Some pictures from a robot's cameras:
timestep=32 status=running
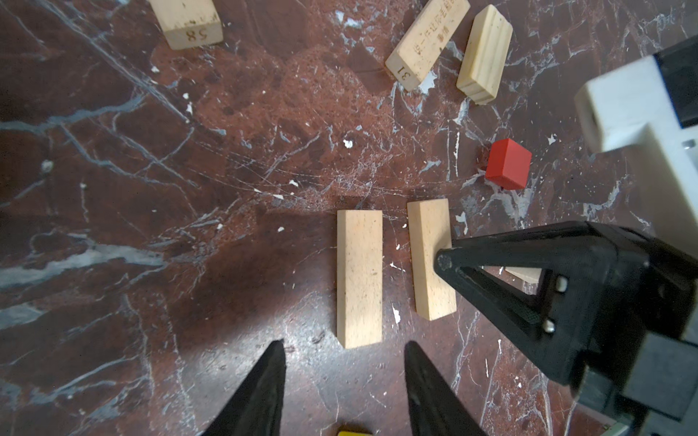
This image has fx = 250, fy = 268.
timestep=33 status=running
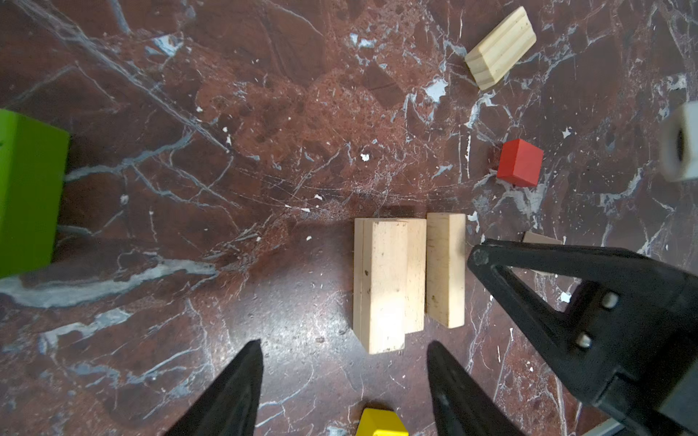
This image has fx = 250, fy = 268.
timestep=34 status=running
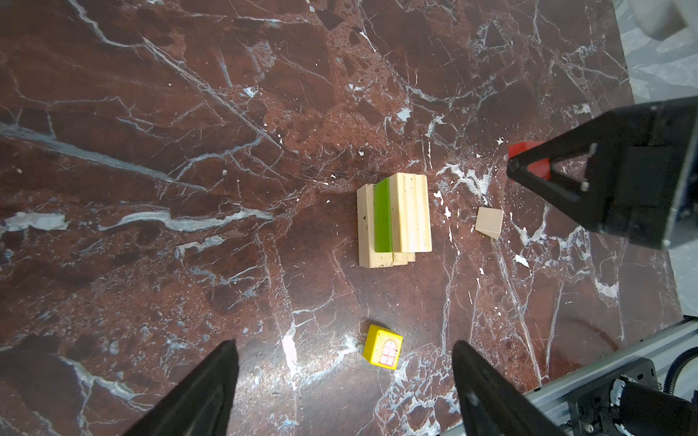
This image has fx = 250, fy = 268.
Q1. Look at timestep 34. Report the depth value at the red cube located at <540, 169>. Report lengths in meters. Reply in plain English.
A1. Estimated at 0.205m.

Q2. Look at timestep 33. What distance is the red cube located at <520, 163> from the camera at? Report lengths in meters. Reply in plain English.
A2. The depth is 0.201m.

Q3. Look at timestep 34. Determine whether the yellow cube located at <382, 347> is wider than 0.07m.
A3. No

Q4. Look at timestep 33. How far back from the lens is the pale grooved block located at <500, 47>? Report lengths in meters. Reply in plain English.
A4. Estimated at 0.189m.

